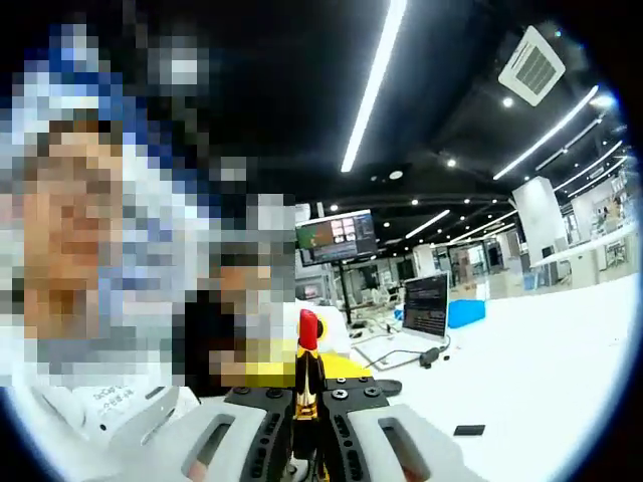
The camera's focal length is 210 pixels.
**distance camera the point at 438,401
I need it in m. Roughly is fine.**
around 0.3m

**distance camera the point at 412,327
I need it in m. Roughly is fine.**
around 0.8m

**distance camera the point at 314,112
I need it in m. Roughly is fine.**
around 2.0m

**distance camera the point at 396,150
I need it in m. Roughly is fine.**
around 2.7m

**distance camera the point at 461,124
I need it in m. Roughly is fine.**
around 2.0m

**distance camera the point at 305,115
I need it in m. Roughly is fine.**
around 2.0m

